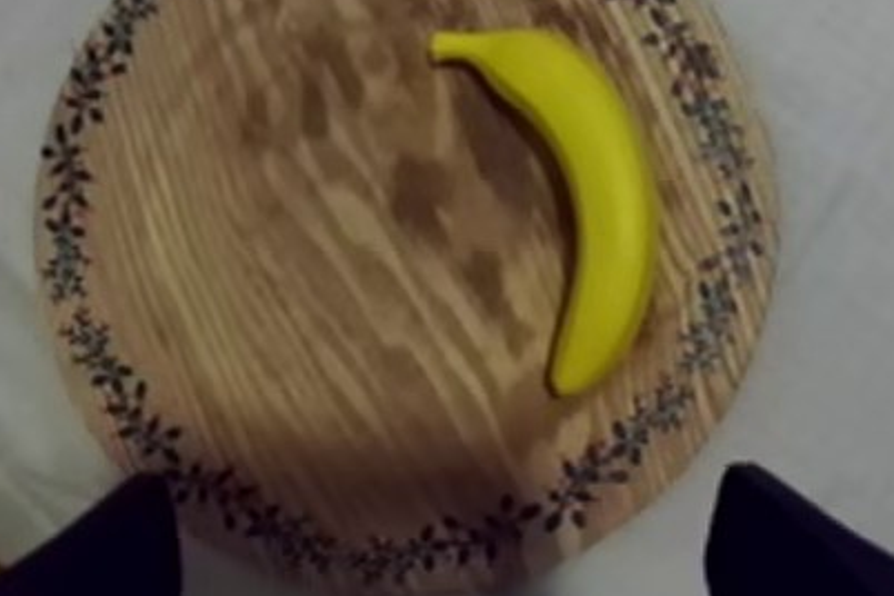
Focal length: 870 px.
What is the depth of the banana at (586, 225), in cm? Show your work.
Actual span ≈ 14.2 cm
Edge pixels: (516, 30), (631, 348)
Span in pixels = √((631 - 516)² + (348 - 30)²) = 338 px
Distance from the camera = focal length × actual span / span in pixels = 870 × 14.2 / 338 = 36.6 cm
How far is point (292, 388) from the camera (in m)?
0.37
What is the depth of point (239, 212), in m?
0.38
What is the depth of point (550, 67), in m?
0.35
